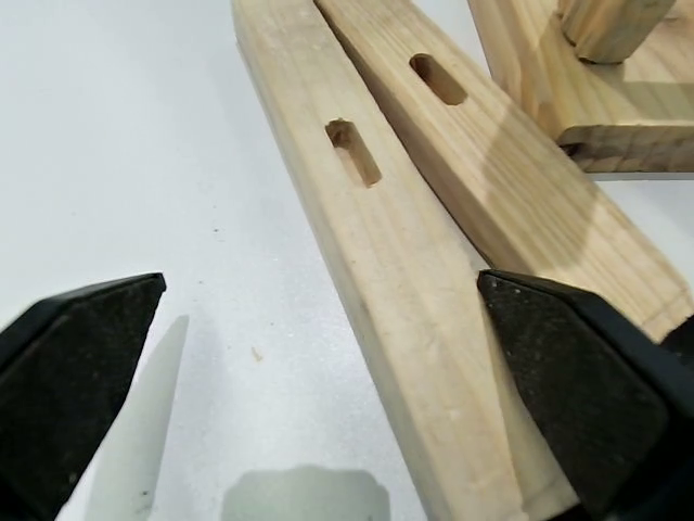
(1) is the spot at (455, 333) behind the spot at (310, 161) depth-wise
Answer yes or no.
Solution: no
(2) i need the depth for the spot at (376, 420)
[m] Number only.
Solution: 0.10
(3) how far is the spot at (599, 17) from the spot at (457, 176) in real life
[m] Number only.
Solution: 0.09
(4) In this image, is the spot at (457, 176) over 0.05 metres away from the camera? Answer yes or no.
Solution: yes
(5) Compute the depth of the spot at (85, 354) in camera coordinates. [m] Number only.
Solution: 0.07
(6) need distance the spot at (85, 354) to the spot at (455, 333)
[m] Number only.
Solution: 0.09
